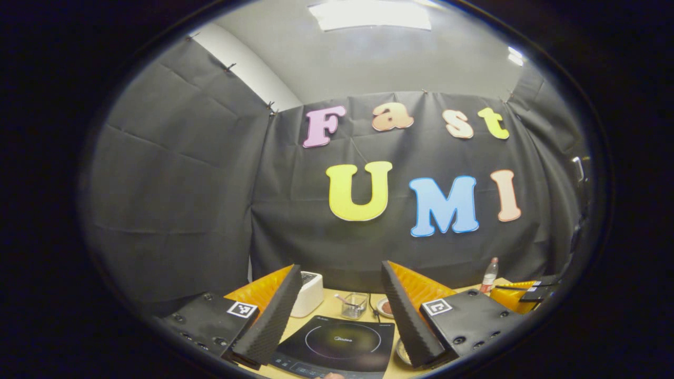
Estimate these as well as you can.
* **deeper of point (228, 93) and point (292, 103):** point (292, 103)
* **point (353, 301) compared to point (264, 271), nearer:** point (353, 301)
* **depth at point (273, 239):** 94.3 cm
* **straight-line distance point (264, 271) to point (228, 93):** 148.1 cm
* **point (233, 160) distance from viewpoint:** 92.3 cm
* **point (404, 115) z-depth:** 95.8 cm
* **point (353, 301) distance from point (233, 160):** 111.3 cm
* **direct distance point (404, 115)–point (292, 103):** 222.1 cm
